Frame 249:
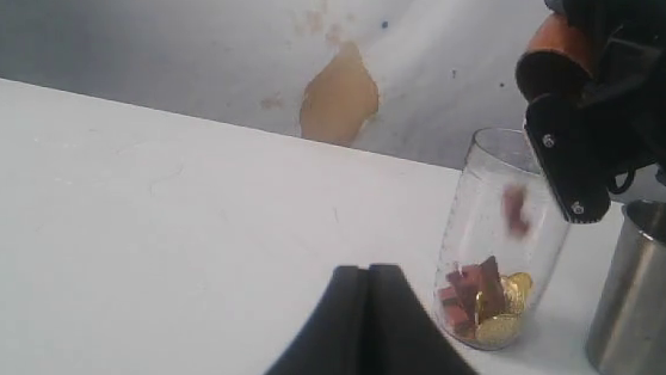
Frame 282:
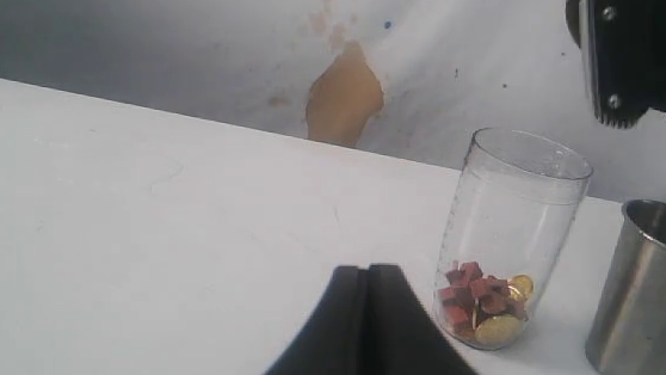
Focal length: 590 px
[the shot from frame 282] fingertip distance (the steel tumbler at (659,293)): 35.0 cm
